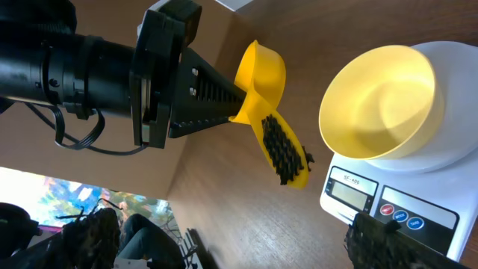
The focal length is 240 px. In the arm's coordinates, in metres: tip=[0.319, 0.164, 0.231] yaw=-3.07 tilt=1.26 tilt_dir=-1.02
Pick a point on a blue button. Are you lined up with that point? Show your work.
Blue button: at (415, 223)
Going straight down, the gripper lands at: (470, 262)
Offset right in the picture ≈ -0.021 m
Offset up in the picture ≈ 0.033 m
Picture right, in the arm's axes = (cos(yaw), sin(yaw)) = (cos(-3.07), sin(-3.07)) = (-0.997, -0.072)
Picture up, in the arm's axes = (-sin(yaw), cos(yaw)) = (0.072, -0.997)
Move = offset right × picture right + offset up × picture up = -0.021 × (-0.997, -0.072) + 0.033 × (0.072, -0.997) = (0.023, -0.031) m
Target = tip + move = (0.319, 0.164) + (0.023, -0.031) = (0.342, 0.133) m
Length of the move = √(0.023² + (-0.031)²) = 0.039 m
Lined up (within 0.02 m)? 0.039 ≥ 0.02, so no
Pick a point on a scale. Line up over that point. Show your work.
Scale: at (415, 190)
Going straight down, the gripper lands at: (470, 262)
Offset right in the picture ≈ -0.009 m
Offset up in the picture ≈ 0.062 m
Picture right, in the arm's axes = (cos(yaw), sin(yaw)) = (cos(-3.07), sin(-3.07)) = (-0.997, -0.072)
Picture up, in the arm's axes = (-sin(yaw), cos(yaw)) = (0.072, -0.997)
Move = offset right × picture right + offset up × picture up = -0.009 × (-0.997, -0.072) + 0.062 × (0.072, -0.997) = (0.013, -0.061) m
Target = tip + move = (0.319, 0.164) + (0.013, -0.061) = (0.332, 0.103) m
Length of the move = √(0.013² + (-0.061)²) = 0.062 m
Already lined up (within 0.02 m)? 0.062 ≥ 0.02, so no
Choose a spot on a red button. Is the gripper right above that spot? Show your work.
Red button: at (387, 208)
Going straight down, the gripper lands at: (470, 262)
Offset right in the picture ≈ -0.042 m
Offset up in the picture ≈ 0.052 m
Picture right, in the arm's axes = (cos(yaw), sin(yaw)) = (cos(-3.07), sin(-3.07)) = (-0.997, -0.072)
Picture up, in the arm's axes = (-sin(yaw), cos(yaw)) = (0.072, -0.997)
Move = offset right × picture right + offset up × picture up = -0.042 × (-0.997, -0.072) + 0.052 × (0.072, -0.997) = (0.046, -0.049) m
Target = tip + move = (0.319, 0.164) + (0.046, -0.049) = (0.365, 0.115) m
Length of the move = √(0.046² + (-0.049)²) = 0.067 m
Lined up (within 0.02 m)? 0.067 ≥ 0.02, so no
